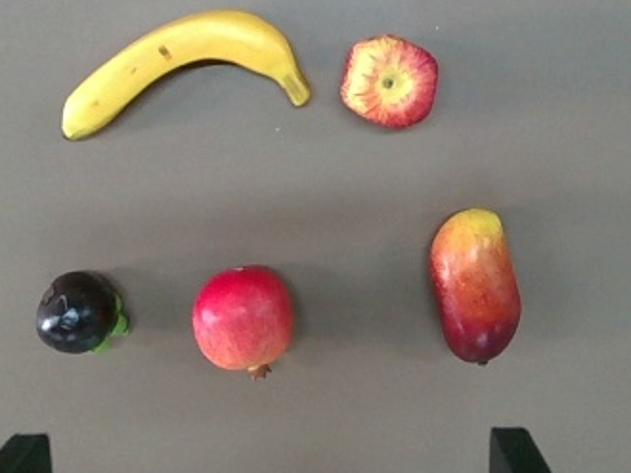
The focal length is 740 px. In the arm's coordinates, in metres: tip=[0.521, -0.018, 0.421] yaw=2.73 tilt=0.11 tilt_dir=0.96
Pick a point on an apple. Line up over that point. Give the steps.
Apple: at (387, 89)
Spot straight below the gripper: (321, 138)
Offset right in the picture: about 0.048 m
Offset up in the picture: about 0.044 m
Picture right, in the arm's axes = (cos(yaw), sin(yaw)) = (cos(2.73), sin(2.73)) = (-0.916, 0.400)
Picture up, in the arm's axes = (-sin(yaw), cos(yaw)) = (-0.400, -0.916)
Move = offset right * picture right + offset up * picture up = 0.048 * (-0.916, 0.400) + 0.044 * (-0.400, -0.916) = (-0.062, -0.021) m
New position = tip + move = (0.521, -0.018) + (-0.062, -0.021) = (0.459, -0.039) m
Length of the move = sqrt((-0.062)^2 + (-0.021)^2) = 0.065 m
Already lined up (within 0.02 m)? 0.065 >= 0.02, so no
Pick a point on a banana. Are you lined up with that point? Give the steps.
Banana: at (238, 37)
Spot straight below the gripper: (321, 138)
Offset right in the picture: about -0.058 m
Offset up in the picture: about 0.080 m
Picture right, in the arm's axes = (cos(yaw), sin(yaw)) = (cos(2.73), sin(2.73)) = (-0.916, 0.400)
Picture up, in the arm's axes = (-sin(yaw), cos(yaw)) = (-0.400, -0.916)
Move = offset right * picture right + offset up * picture up = -0.058 * (-0.916, 0.400) + 0.080 * (-0.400, -0.916) = (0.021, -0.096) m
New position = tip + move = (0.521, -0.018) + (0.021, -0.096) = (0.542, -0.114) m
Length of the move = sqrt(0.021^2 + (-0.096)^2) = 0.098 m
Lined up (within 0.02 m)? 0.098 >= 0.02, so no
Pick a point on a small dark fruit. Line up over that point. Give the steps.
Small dark fruit: at (81, 315)
Spot straight below the gripper: (321, 138)
Offset right in the picture: about -0.186 m
Offset up in the picture: about -0.126 m
Picture right, in the arm's axes = (cos(yaw), sin(yaw)) = (cos(2.73), sin(2.73)) = (-0.916, 0.400)
Picture up, in the arm's axes = (-sin(yaw), cos(yaw)) = (-0.400, -0.916)
Move = offset right * picture right + offset up * picture up = -0.186 * (-0.916, 0.400) + (-0.126) * (-0.400, -0.916) = (0.221, 0.041) m
New position = tip + move = (0.521, -0.018) + (0.221, 0.041) = (0.742, 0.023) m
Length of the move = sqrt(0.221^2 + 0.041^2) = 0.225 m
Already lined up (within 0.02 m)? 0.225 >= 0.02, so no
